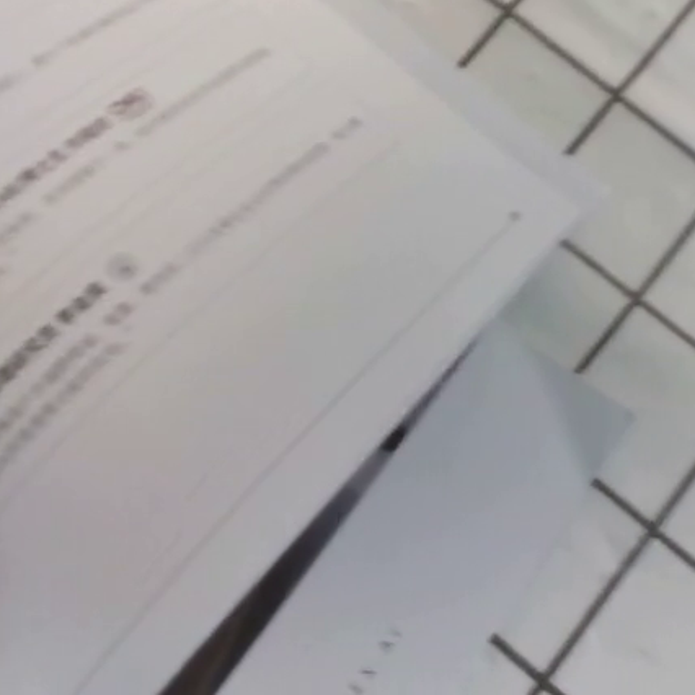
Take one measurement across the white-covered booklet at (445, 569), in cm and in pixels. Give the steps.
True size ≈ 4.9 cm
Edges: (357, 505), (506, 614)
Size in pixels = sqrt((506 - 357)^2 + (614 - 505)^2) = 185 px
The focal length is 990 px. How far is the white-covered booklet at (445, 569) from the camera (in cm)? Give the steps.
Depth = focal length * true size / size in pixels = 990 * 4.9 / 185 = 26.2 cm
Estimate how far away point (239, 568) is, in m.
0.238
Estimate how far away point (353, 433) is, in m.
0.250
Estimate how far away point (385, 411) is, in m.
0.255
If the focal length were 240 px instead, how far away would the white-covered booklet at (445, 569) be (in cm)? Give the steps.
Depth = focal length * true size / size in pixels = 240 * 4.9 / 185 = 6.4 cm
